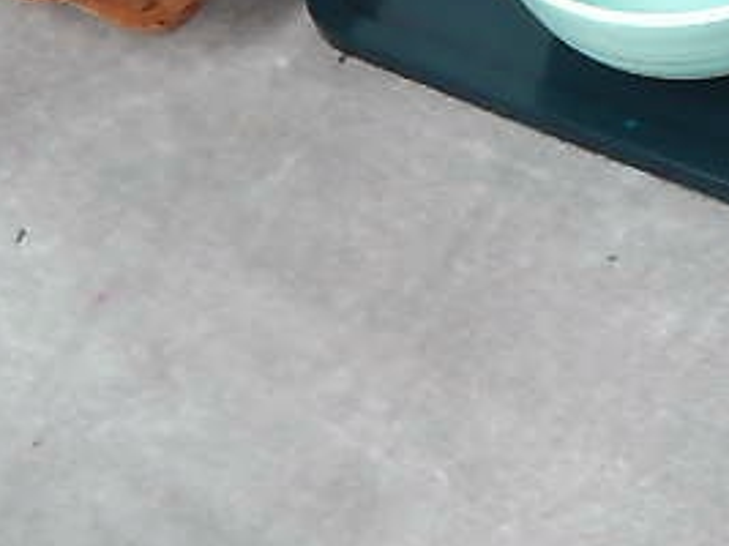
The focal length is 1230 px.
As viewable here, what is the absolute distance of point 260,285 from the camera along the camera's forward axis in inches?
14.93

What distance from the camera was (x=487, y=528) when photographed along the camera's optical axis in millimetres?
320

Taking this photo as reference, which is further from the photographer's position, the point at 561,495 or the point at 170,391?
the point at 170,391

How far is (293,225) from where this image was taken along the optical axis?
0.386 metres

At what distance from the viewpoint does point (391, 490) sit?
1.093 feet

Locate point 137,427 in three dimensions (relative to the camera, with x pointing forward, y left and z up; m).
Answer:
(0.369, 0.068, -0.047)

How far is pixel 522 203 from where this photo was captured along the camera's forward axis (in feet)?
1.195

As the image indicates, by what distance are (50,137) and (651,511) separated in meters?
0.247

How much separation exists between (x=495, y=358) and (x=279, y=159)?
4.14 inches

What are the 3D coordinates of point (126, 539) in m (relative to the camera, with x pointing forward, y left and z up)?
(0.352, 0.069, -0.077)

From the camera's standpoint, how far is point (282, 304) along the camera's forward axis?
373mm

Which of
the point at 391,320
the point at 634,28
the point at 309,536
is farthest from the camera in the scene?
the point at 391,320

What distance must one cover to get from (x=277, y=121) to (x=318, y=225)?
45 millimetres

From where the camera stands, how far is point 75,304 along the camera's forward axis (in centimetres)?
39.9

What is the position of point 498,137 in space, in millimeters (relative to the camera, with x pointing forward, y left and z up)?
(378, -41, 41)

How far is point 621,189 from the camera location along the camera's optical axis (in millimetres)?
356

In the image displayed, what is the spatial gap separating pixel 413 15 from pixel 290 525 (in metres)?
0.173

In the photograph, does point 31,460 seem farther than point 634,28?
Yes

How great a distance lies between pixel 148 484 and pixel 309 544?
56mm

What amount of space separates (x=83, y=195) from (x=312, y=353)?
0.360 feet

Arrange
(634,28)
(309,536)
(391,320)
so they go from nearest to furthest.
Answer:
(634,28) < (309,536) < (391,320)

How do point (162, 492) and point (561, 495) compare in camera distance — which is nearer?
point (561, 495)

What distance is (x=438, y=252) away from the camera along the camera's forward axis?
36.5cm
